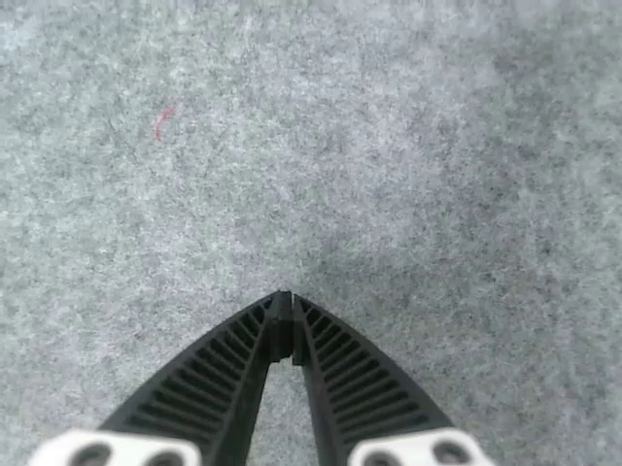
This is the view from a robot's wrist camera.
The segment joining the surface at column 18, row 200 and the surface at column 114, row 379 has a length of 6.6 centimetres.
The surface at column 308, row 311 lies at a distance from the surface at column 374, row 423 of about 4.1 centimetres.
distance from the surface at column 292, row 179 to the surface at column 220, row 388 is roughly 7.2 centimetres
The estimated depth of the surface at column 220, row 388 from the camera is 8.8 centimetres.
Of the two, the surface at column 18, row 200 and the surface at column 308, row 311, the farther is the surface at column 18, row 200.
